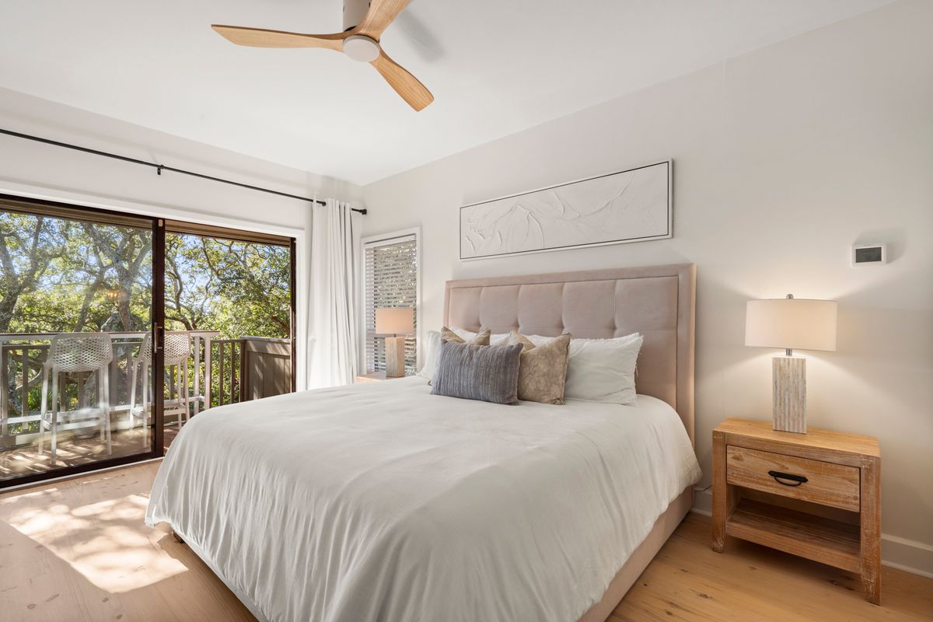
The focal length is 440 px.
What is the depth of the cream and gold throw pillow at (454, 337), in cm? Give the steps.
Edge pixels: (440, 335), (490, 337)
Real size ≈ 32.4 cm
Size in the image = √((490 − 440)² + (337 − 335)²) = 50 px
Depth = focal length × real size ÷ size in the image = 440 × 32.4 ÷ 50 = 285.1 cm
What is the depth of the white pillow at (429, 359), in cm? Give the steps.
Edge pixels: (436, 330), (428, 381)
Real size ≈ 35.4 cm
Size in the image = √((436 − 428)² + (381 − 330)²) = 52 px
Depth = focal length × real size ÷ size in the image = 440 × 35.4 ÷ 52 = 299.5 cm
